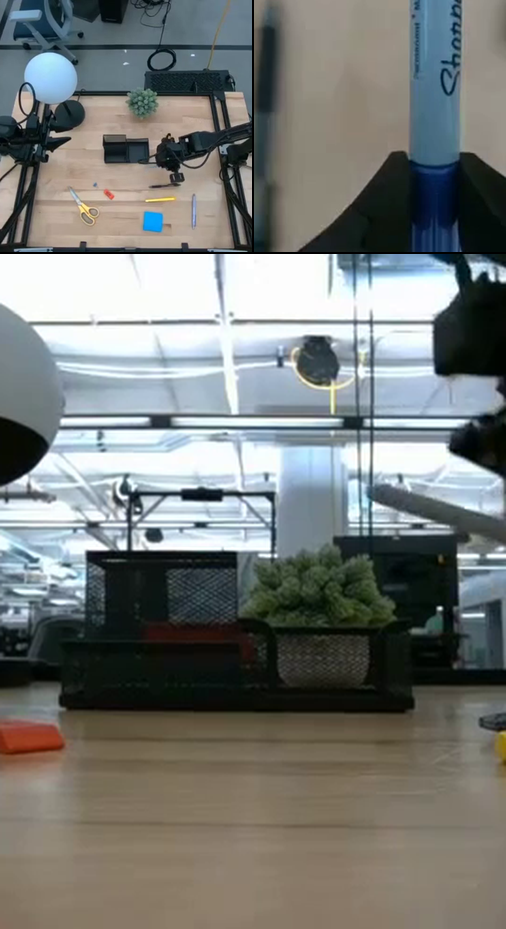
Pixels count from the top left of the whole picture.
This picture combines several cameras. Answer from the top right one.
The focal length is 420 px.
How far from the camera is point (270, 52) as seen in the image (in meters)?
0.194

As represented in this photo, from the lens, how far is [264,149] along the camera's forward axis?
0.654 ft

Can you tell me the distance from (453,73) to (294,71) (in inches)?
4.67

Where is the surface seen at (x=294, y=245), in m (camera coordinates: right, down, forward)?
(-0.041, 0.057, 0.205)

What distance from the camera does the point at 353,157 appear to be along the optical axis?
0.201 m

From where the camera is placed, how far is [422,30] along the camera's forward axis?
94 millimetres

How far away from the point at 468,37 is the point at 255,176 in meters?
0.121

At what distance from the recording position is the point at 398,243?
0.204ft

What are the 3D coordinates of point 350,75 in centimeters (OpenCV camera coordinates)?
(-1.4, -2.5, 19.8)

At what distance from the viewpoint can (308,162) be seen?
20.2 centimetres

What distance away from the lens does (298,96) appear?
0.200 m

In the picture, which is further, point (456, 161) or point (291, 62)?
point (291, 62)

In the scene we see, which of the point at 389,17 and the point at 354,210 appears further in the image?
the point at 389,17

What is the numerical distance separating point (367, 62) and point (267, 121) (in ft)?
0.180

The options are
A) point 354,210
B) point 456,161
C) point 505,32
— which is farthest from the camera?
point 505,32

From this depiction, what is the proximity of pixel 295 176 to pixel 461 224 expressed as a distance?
125 mm

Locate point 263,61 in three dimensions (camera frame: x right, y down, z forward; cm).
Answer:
(-5.4, -3.1, 19.3)

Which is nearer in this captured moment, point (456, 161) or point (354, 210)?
point (354, 210)

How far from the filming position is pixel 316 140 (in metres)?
0.201

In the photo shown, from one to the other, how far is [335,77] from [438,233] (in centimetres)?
11.2

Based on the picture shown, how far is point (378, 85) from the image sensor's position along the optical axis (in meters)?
0.198

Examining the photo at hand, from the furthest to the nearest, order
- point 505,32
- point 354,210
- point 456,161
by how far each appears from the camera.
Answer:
1. point 505,32
2. point 456,161
3. point 354,210

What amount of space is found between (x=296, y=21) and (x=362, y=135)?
0.208 ft
